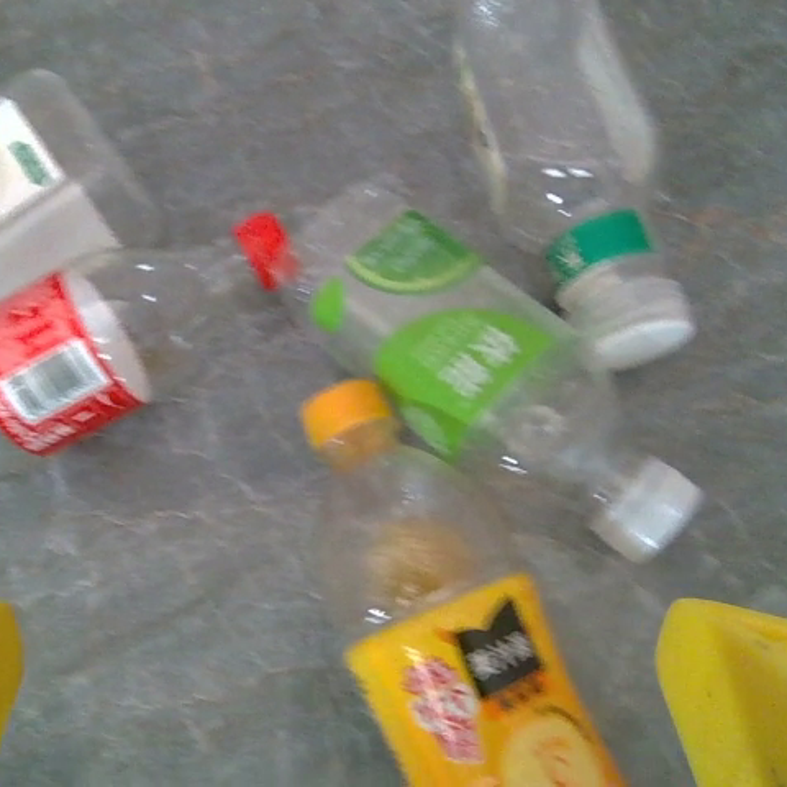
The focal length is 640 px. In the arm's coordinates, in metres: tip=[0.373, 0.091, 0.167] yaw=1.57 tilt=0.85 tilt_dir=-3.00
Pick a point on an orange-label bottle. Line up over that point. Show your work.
Orange-label bottle: pixel (477, 656)
Spot straight below the gripper: (392, 638)
Gap right in the picture ≈ 0.023 m
Gap up in the picture ≈ -0.004 m
Picture right, in the arm's axes = (cos(yaw), sin(yaw)) = (cos(1.57), sin(1.57)) = (0.001, 1.000)
Picture up, in the arm's axes = (-sin(yaw), cos(yaw)) = (-1.000, 0.001)
Move = gap right × picture right + gap up × picture up = 0.023 × (0.001, 1.000) + (-0.004) × (-1.000, 0.001) = (0.004, 0.023) m
Target = tip + move = (0.373, 0.091) + (0.004, 0.023) = (0.377, 0.114) m
Distance to move = √(0.004² + 0.023²) = 0.023 m
Lined up before the move (within 0.02 m)? 0.023 ≥ 0.02, so no
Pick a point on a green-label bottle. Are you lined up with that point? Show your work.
Green-label bottle: pixel (461, 351)
Spot straight below the gripper: (392, 638)
Gap right in the picture ≈ 0.025 m
Gap up in the picture ≈ 0.087 m
Picture right, in the arm's axes = (cos(yaw), sin(yaw)) = (cos(1.57), sin(1.57)) = (0.001, 1.000)
Picture up, in the arm's axes = (-sin(yaw), cos(yaw)) = (-1.000, 0.001)
Move = gap right × picture right + gap up × picture up = 0.025 × (0.001, 1.000) + 0.087 × (-1.000, 0.001) = (-0.087, 0.025) m
Target = tip + move = (0.373, 0.091) + (-0.087, 0.025) = (0.286, 0.116) m
Distance to move = √((-0.087)² + 0.025²) = 0.091 m
Lined up (within 0.02 m)? 0.091 ≥ 0.02, so no
